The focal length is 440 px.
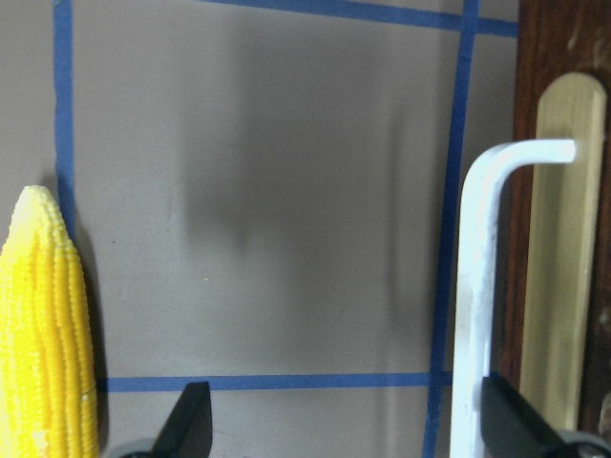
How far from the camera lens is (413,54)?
282 mm

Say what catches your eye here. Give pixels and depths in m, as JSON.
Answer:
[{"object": "corn", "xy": [43, 334], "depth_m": 0.227}]

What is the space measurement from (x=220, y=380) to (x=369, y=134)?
189 mm

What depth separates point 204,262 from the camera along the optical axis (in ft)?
0.919

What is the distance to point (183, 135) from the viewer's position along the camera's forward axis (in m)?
0.268

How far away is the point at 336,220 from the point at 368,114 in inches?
2.81

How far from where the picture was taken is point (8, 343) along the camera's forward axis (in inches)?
8.85

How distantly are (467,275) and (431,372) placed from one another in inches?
7.53

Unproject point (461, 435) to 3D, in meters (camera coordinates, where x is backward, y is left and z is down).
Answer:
(-0.157, -0.054, 0.073)

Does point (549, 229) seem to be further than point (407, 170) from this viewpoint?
No

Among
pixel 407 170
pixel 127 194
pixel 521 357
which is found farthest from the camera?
pixel 407 170

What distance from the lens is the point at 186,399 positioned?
132mm

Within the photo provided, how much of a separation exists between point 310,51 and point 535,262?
0.181 m

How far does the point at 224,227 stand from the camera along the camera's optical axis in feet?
0.915

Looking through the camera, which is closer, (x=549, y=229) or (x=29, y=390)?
(x=549, y=229)

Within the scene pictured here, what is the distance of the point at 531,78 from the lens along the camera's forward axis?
0.180 m

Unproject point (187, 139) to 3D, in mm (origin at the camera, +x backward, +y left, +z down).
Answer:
(-268, 73, -55)

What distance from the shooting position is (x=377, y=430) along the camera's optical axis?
0.315m
